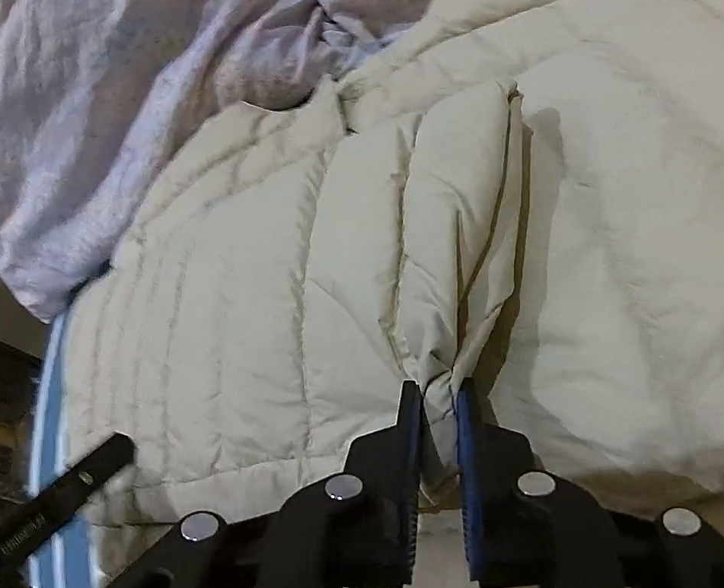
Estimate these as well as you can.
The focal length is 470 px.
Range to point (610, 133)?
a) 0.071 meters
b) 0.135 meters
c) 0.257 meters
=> b
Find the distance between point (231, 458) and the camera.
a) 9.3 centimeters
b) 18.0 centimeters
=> b
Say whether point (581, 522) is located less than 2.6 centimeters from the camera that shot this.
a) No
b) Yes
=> a
